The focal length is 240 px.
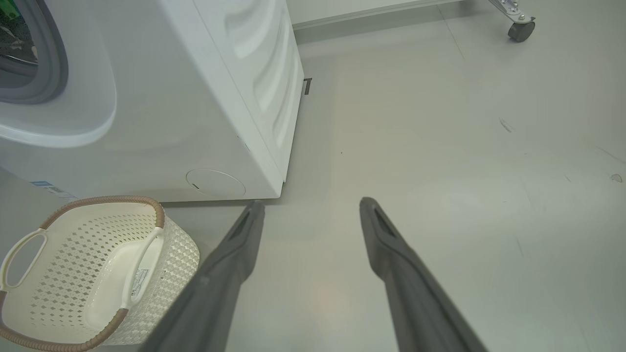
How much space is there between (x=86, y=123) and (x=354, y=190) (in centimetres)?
46.9

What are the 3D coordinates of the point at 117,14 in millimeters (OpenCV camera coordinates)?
(-176, -144, 212)

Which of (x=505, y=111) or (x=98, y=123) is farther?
(x=505, y=111)

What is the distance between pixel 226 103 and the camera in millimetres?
307

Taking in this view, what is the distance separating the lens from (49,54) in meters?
0.270

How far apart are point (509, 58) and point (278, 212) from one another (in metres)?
0.726

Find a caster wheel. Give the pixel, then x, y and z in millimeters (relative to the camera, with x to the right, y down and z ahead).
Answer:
(518,29), at (575, -399, 647)

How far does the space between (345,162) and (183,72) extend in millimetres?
361

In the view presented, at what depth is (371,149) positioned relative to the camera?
0.546 meters

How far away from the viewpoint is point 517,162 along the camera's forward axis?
17.75 inches

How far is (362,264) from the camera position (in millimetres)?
403

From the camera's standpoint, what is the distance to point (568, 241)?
353 millimetres

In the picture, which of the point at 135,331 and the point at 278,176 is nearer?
the point at 135,331

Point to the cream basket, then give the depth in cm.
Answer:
(97, 273), 49.7 cm

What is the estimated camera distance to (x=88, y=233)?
19.06 inches

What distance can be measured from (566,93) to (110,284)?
1074 millimetres

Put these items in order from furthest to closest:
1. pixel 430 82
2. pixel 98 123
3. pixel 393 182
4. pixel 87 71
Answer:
1. pixel 430 82
2. pixel 393 182
3. pixel 98 123
4. pixel 87 71

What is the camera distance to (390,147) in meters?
0.538

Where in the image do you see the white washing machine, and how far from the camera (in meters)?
(195, 97), 0.286 meters

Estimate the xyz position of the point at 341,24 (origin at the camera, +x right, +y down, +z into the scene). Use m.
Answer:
(0.108, -0.535, 0.868)
